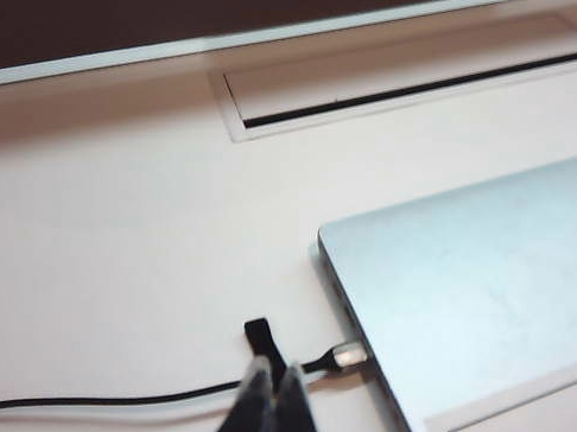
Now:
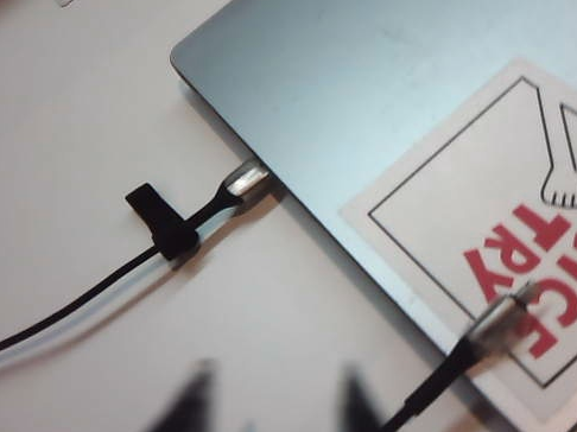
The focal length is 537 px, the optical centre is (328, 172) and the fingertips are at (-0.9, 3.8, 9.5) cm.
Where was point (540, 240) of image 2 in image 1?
out of view
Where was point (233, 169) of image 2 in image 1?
[340, 340]
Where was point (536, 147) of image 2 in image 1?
out of view
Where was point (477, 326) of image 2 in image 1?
out of view
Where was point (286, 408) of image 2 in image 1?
out of view
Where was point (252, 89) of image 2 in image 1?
[377, 286]
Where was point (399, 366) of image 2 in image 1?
out of view
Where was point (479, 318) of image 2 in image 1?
out of view
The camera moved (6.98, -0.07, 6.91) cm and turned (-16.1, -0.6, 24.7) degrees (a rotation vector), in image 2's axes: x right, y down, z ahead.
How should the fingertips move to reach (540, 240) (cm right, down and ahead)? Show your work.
In image 1: out of view, so can't triangulate
Depth by eye ≈ 16.7 cm
Right of the camera = (x − centre x) × depth / focal length = (540 − 328) × 16.7 / 537 = 6.6 cm
Down from the camera = (y − centre y) × depth / focal length = (240 − 172) × 16.7 / 537 = 2.1 cm
From the fingertips = (right, down, depth) − fingertips = (6.6, 2.1, 16.7) − (-0.9, 3.8, 9.5) = (7.5, -1.7, 7.2) cm
Is that point where the fingertips would close? no
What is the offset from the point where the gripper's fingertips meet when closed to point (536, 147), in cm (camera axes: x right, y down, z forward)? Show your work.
In image 1: out of view, so can't triangulate
Depth by eye ≈ 18.3 cm
Right of the camera = (x − centre x) × depth / focal length = (536 − 328) × 18.3 / 537 = 7.1 cm
Down from the camera = (y − centre y) × depth / focal length = (147 − 172) × 18.3 / 537 = -0.9 cm
From the fingertips = (right, down, depth) − fingertips = (7.1, -0.9, 18.3) − (-0.9, 3.8, 9.5) = (8.0, -4.7, 8.8) cm
Is that point where the fingertips would close? no
